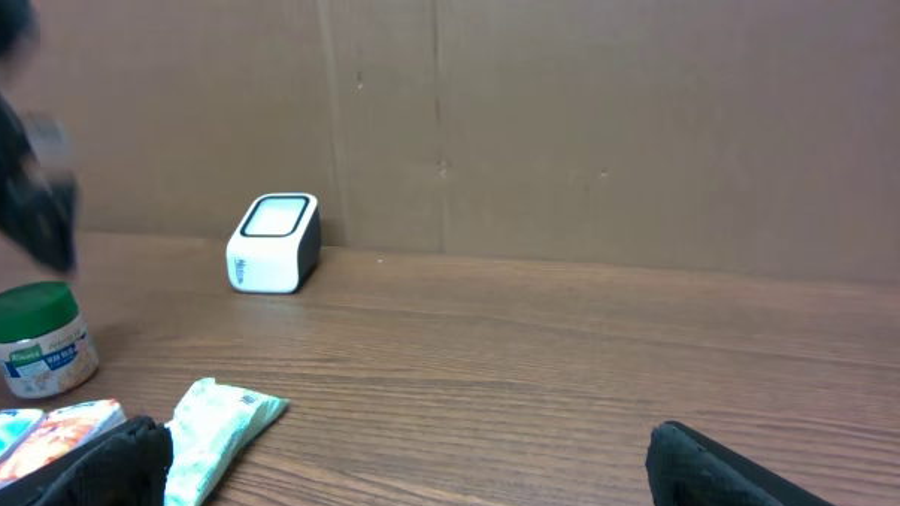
the green cap at (29,311) camera range (inches) = 15.2
the green cap at (29,311) lateral side relative to the gripper = left
forward fingertip travel left to the teal packet at (224,412) (inches) = 7.8
the teal packet at (224,412) lateral offset from the jaws (inches; positive means left) = 5.5
